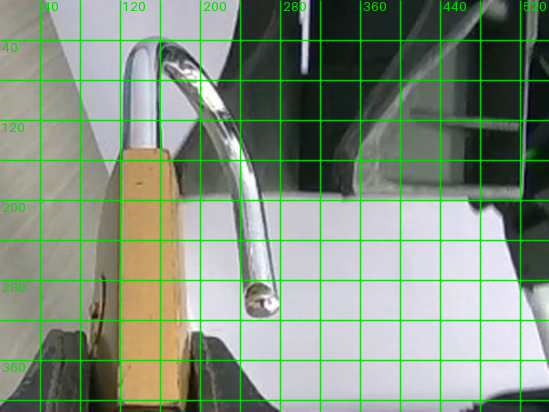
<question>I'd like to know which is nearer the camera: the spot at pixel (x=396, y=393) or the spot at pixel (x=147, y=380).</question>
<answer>The spot at pixel (x=147, y=380)</answer>
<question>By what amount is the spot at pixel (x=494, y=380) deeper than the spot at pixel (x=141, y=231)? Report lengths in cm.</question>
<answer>78.4 centimetres</answer>
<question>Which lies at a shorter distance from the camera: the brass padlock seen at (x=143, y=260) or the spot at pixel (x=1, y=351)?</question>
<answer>The brass padlock seen at (x=143, y=260)</answer>
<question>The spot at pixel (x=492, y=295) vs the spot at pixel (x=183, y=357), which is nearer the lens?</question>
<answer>The spot at pixel (x=183, y=357)</answer>
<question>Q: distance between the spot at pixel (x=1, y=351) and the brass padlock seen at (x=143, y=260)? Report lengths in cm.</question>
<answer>50.8 centimetres</answer>
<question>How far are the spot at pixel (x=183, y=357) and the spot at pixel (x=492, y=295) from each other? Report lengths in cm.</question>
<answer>78.7 centimetres</answer>
